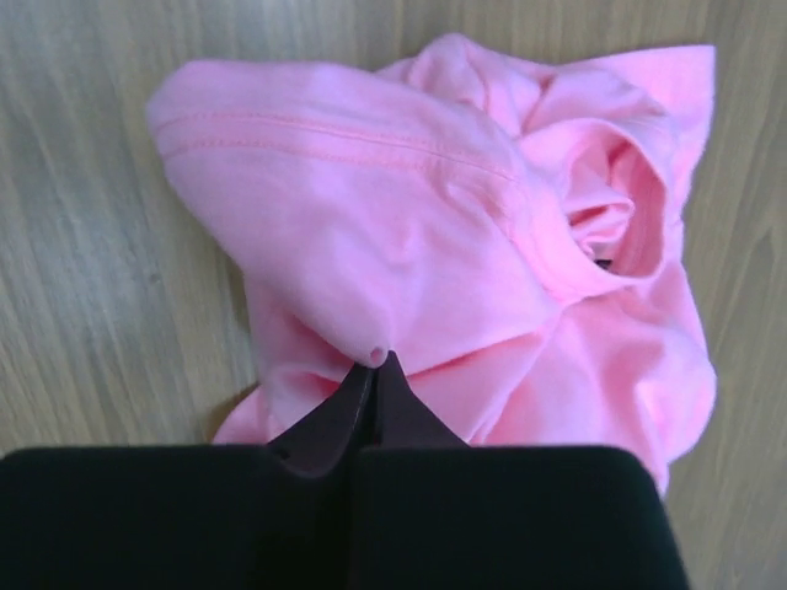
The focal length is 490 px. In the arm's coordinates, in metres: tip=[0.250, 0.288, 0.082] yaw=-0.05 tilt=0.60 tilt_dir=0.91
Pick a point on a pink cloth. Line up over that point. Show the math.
Pink cloth: pixel (422, 208)
Where the gripper would land: (328, 292)
Error right in the picture ≈ 0.024 m
Error up in the picture ≈ 0.041 m
Picture right, in the arm's axes = (cos(yaw), sin(yaw)) = (cos(-0.05), sin(-0.05)) = (0.999, -0.050)
Picture up, in the arm's axes = (-sin(yaw), cos(yaw)) = (0.050, 0.999)
Move = error right × picture right + error up × picture up = 0.024 × (0.999, -0.050) + 0.041 × (0.050, 0.999) = (0.026, 0.040) m
Target = tip + move = (0.250, 0.288) + (0.026, 0.040) = (0.276, 0.328) m
Length of the move = √(0.026² + 0.040²) = 0.048 m
Lined up before the move (within 0.02 m)? 0.048 ≥ 0.02, so no
